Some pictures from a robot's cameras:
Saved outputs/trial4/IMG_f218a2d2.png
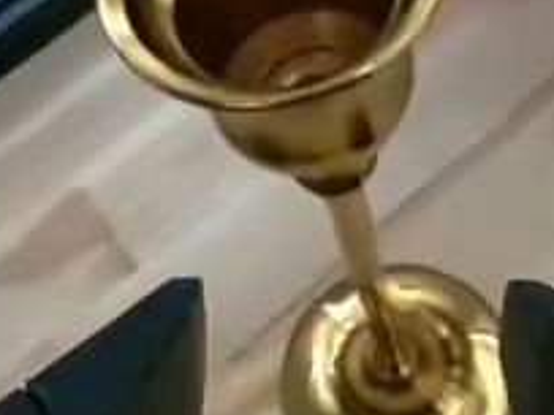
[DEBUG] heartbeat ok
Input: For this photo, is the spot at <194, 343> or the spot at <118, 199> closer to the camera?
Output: the spot at <194, 343>
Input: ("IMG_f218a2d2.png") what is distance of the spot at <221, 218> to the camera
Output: 283 mm
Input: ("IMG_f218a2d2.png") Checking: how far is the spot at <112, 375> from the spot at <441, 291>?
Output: 186 mm
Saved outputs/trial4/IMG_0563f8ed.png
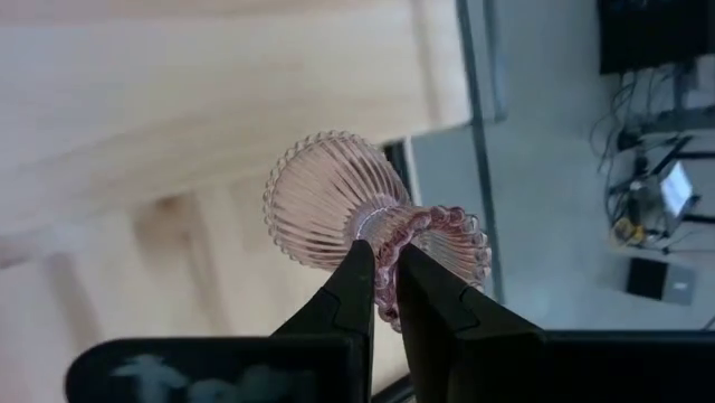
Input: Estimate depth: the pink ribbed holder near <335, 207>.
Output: 157 mm
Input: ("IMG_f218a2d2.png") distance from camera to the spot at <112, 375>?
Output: 78 mm
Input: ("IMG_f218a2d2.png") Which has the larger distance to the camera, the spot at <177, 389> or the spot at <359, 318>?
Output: the spot at <359, 318>
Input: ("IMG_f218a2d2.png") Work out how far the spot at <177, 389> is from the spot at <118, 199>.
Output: 210 mm
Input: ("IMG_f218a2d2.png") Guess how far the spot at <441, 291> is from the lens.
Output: 254 mm
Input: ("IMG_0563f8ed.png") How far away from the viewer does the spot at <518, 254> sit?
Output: 1930 mm
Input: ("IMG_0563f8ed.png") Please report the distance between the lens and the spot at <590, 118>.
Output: 2190 mm
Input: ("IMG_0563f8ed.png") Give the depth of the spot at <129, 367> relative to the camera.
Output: 34 mm
